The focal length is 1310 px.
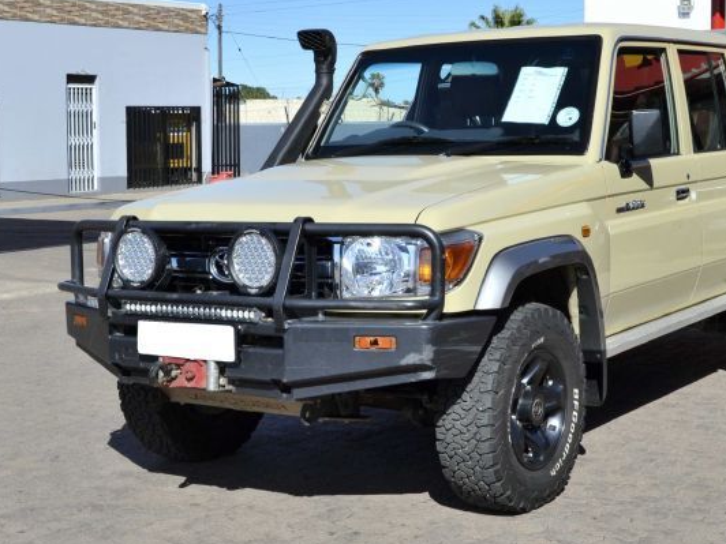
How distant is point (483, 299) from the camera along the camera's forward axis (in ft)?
16.3

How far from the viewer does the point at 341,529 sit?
5270 mm

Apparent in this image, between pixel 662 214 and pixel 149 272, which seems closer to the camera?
pixel 149 272

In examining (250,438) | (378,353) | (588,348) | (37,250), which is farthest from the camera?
(37,250)

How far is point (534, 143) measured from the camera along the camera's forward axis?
6.03 metres

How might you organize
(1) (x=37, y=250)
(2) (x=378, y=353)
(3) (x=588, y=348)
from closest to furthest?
(2) (x=378, y=353)
(3) (x=588, y=348)
(1) (x=37, y=250)

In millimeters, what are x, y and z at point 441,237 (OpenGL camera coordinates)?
(290, 126, -4849)

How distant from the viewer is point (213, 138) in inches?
1255

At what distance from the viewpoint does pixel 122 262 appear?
549 cm

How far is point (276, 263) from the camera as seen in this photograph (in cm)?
501

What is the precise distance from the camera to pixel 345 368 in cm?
486

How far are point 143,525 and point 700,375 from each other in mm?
4155

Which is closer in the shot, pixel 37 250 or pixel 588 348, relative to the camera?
pixel 588 348

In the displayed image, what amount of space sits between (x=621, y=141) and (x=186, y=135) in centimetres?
2727

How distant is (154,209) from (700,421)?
321cm

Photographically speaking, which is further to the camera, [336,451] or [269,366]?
[336,451]

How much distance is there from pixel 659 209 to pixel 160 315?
8.48ft

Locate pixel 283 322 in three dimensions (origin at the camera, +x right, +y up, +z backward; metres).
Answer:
(-0.30, -0.19, -4.92)

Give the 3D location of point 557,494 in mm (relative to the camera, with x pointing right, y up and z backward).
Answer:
(817, -935, -5519)

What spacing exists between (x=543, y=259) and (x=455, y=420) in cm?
73

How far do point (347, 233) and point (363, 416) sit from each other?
872 millimetres

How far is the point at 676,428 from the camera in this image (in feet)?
22.3

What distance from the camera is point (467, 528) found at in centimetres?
523
